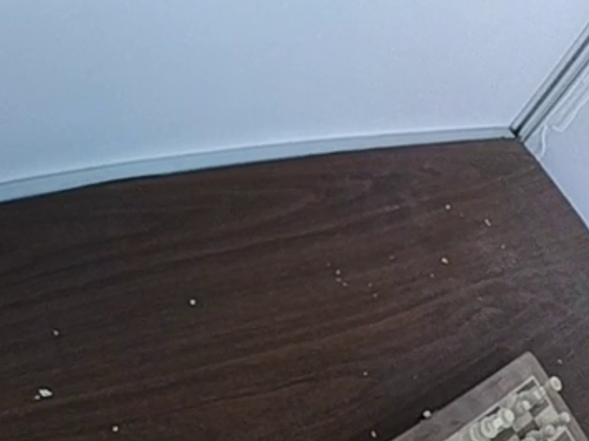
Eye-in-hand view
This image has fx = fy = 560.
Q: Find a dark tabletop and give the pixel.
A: [43, 393]
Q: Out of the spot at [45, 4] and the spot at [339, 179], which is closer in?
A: spot at [45, 4]
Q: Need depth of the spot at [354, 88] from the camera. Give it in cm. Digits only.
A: 60.7
